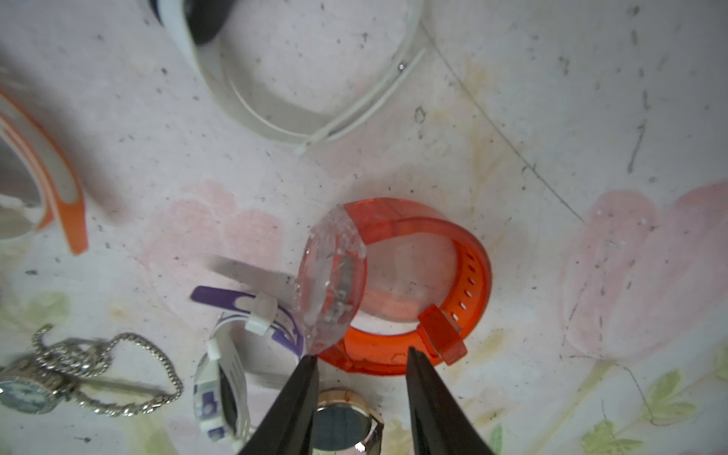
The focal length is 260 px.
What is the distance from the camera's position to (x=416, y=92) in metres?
0.087

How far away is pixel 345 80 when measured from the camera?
84mm

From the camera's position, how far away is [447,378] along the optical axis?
0.143 meters

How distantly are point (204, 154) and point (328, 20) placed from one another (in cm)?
5.8

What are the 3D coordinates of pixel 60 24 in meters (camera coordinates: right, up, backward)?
(-0.086, 0.053, -0.073)

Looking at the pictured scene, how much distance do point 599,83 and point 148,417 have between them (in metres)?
0.249

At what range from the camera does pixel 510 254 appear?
11.4 centimetres

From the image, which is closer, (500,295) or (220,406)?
(220,406)

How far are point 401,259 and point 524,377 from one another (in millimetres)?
109

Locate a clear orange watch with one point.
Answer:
(414,236)

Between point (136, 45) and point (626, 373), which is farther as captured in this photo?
point (626, 373)

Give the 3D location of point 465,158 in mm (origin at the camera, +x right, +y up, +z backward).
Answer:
(40, 23, -96)

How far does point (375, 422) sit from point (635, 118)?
174 millimetres

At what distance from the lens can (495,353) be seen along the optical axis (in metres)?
0.138

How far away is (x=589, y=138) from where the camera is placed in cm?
9.7

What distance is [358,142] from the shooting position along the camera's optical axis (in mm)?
91

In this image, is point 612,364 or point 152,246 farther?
point 612,364

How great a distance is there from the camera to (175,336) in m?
0.118
